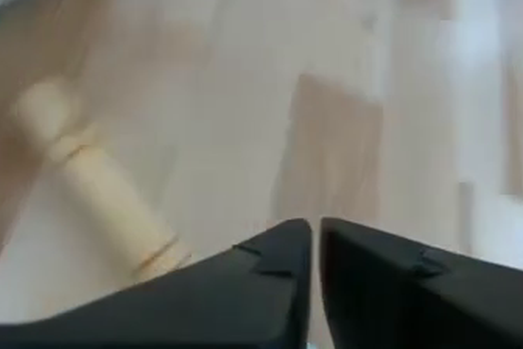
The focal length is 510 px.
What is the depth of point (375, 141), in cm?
24.0
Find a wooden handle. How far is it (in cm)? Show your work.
Pixel: (64, 134)
Endpoints: (78, 197), (119, 167)
Apparent size = √((119 − 78)² + (197 − 167)²) = 51 px
Real size ≈ 1.8 cm
Distance = focal length × real size / apparent size = 510 × 1.8 / 51 = 18.0 cm
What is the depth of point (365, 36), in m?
0.267
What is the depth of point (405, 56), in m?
0.272
